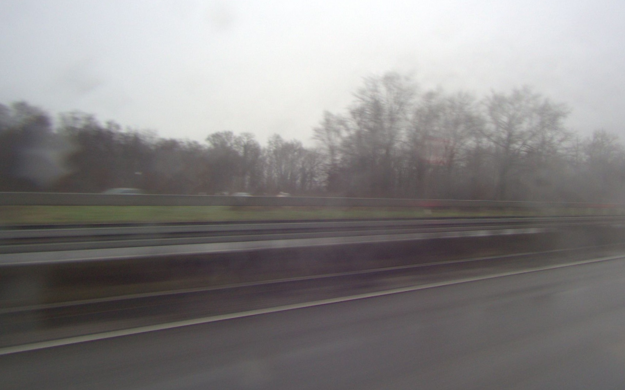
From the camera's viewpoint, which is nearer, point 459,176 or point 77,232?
point 77,232

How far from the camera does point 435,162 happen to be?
9636 millimetres

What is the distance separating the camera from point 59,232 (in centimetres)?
533

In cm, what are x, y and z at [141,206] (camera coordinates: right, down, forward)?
(-286, 19, 614)

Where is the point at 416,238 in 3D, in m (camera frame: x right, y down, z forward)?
(2.82, 1.14, 9.59)

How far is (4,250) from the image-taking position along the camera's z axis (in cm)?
503

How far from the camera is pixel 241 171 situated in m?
6.92

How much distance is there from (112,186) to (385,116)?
6966 mm

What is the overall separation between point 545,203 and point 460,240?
542 centimetres

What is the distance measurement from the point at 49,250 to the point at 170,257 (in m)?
1.65

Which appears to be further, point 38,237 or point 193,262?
point 193,262

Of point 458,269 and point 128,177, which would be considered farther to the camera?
point 458,269

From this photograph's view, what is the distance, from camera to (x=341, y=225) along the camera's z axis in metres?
7.72

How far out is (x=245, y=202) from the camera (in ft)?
22.8

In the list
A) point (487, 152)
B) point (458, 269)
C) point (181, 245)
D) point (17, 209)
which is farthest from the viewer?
point (487, 152)

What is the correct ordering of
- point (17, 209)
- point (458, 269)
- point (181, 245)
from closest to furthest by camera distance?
point (17, 209) → point (181, 245) → point (458, 269)

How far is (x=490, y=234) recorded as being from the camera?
37.9 feet

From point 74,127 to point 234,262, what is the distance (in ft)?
10.7

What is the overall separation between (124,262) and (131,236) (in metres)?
0.40

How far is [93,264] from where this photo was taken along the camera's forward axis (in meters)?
5.92

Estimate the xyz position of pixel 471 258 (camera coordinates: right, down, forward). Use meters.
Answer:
(3.81, 1.46, 8.45)

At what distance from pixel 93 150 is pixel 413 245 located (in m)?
7.30

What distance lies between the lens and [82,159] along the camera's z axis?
5.60 m
